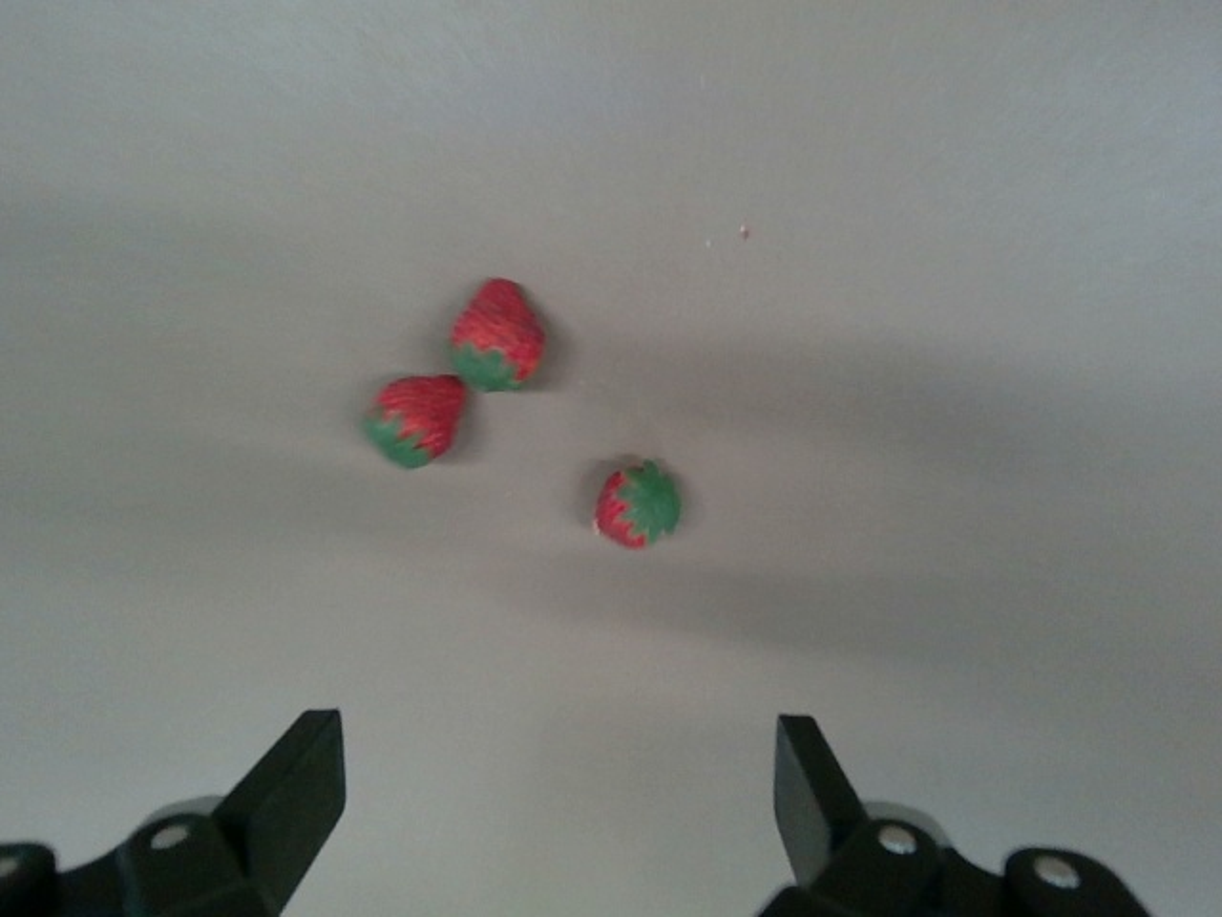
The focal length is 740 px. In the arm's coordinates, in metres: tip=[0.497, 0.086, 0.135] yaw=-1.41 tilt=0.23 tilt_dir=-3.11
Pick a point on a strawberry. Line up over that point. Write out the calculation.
Strawberry: pixel (499, 333)
Going straight down, the gripper lands at: (592, 519)
Offset right in the picture ≈ -0.029 m
Offset up in the picture ≈ 0.070 m
Picture right, in the arm's axes = (cos(yaw), sin(yaw)) = (cos(-1.41), sin(-1.41)) = (0.160, -0.987)
Picture up, in the arm's axes = (-sin(yaw), cos(yaw)) = (0.987, 0.160)
Move = offset right * picture right + offset up * picture up = -0.029 * (0.160, -0.987) + 0.070 * (0.987, 0.160) = (0.064, 0.040) m
Goal = tip + move = (0.497, 0.086) + (0.064, 0.040) = (0.561, 0.126) m
Length of the move = sqrt(0.064^2 + 0.040^2) = 0.075 m
Lined up before moving (within 0.02 m)? 0.075 >= 0.02, so no
